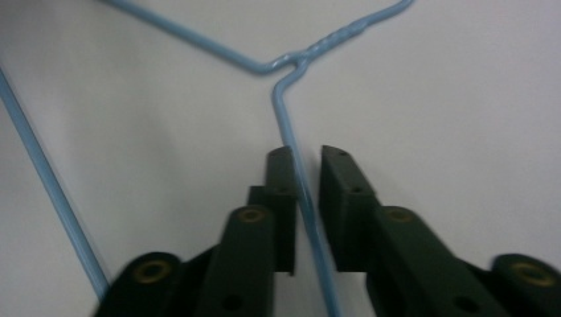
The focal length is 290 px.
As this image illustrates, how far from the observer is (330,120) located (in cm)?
12.1

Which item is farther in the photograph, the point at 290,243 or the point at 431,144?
the point at 431,144

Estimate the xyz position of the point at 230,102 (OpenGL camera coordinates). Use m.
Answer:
(-0.021, 0.024, -0.123)

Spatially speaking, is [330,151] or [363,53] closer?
[330,151]

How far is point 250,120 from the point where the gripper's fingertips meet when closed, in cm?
3.2

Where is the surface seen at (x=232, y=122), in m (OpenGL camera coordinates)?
(-0.020, 0.015, -0.121)

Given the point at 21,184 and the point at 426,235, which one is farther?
the point at 21,184

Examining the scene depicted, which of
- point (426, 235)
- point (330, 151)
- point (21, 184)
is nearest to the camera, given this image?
point (426, 235)

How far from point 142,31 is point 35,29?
0.166 ft

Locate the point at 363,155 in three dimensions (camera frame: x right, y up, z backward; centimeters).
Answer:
(3.4, 0.1, -11.7)

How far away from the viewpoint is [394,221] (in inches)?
2.71

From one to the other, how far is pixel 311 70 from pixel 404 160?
5.5 cm

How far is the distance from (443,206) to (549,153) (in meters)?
0.050

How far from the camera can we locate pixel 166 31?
0.133 m

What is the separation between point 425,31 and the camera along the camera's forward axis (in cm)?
13.2

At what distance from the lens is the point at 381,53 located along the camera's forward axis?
129mm

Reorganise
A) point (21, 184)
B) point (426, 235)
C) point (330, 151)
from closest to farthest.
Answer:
point (426, 235), point (330, 151), point (21, 184)

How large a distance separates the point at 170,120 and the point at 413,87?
0.105 m

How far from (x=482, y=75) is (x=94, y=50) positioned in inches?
6.87

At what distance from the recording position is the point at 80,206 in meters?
0.113

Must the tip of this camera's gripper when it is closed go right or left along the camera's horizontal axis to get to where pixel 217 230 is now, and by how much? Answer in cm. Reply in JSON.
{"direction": "left", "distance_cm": 3.2}

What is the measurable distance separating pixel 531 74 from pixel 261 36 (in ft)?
0.396

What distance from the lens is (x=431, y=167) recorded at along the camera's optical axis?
11.5 centimetres

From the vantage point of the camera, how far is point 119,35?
133 millimetres

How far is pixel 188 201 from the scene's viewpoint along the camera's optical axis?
11.3 cm

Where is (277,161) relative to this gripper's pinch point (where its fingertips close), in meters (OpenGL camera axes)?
(-0.010, 0.005, 0.024)

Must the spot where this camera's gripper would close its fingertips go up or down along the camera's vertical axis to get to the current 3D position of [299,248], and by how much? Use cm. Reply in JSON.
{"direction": "down", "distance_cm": 2.8}
